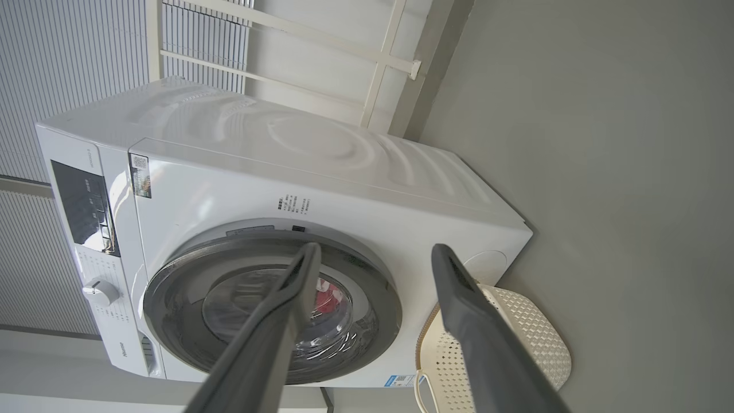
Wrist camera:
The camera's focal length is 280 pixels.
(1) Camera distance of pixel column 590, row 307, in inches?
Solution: I'd estimate 17.6 in.
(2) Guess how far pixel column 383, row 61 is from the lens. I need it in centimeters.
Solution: 116.7 cm, roughly.
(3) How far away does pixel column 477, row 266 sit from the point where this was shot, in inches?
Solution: Its depth is about 22.6 in.
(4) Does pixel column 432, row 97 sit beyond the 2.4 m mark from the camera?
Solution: no
